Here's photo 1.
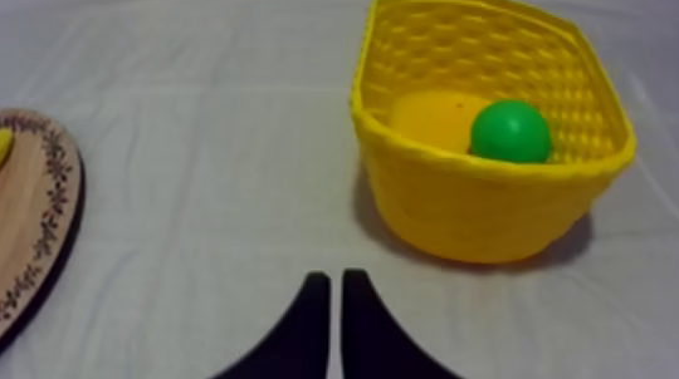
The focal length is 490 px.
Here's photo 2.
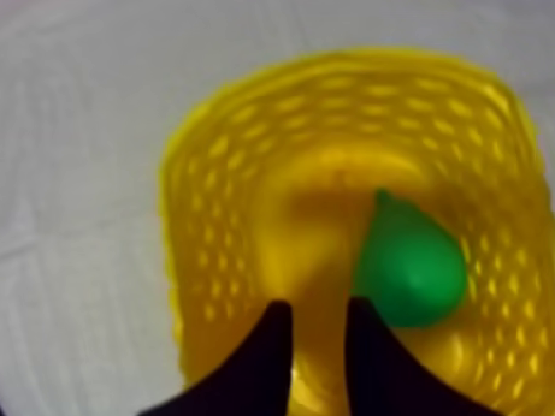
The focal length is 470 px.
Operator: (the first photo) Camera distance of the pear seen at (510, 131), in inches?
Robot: 13.2 in from the camera.
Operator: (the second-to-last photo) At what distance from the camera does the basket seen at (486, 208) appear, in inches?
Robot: I'd say 10.2 in.
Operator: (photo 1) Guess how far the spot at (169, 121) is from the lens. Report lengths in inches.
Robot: Close to 15.9 in.
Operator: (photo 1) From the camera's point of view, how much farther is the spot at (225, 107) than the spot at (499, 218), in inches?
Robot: Approximately 6.0 in.
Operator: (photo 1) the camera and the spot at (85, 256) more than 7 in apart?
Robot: yes
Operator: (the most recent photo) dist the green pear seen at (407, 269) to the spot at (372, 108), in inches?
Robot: About 3.5 in, straight-line.
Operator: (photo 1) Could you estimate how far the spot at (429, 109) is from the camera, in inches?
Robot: Close to 16.4 in.
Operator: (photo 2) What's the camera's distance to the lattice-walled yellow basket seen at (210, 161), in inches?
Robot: 9.2 in or so.
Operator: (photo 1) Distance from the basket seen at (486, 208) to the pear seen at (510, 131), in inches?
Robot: Roughly 4.0 in in a straight line.
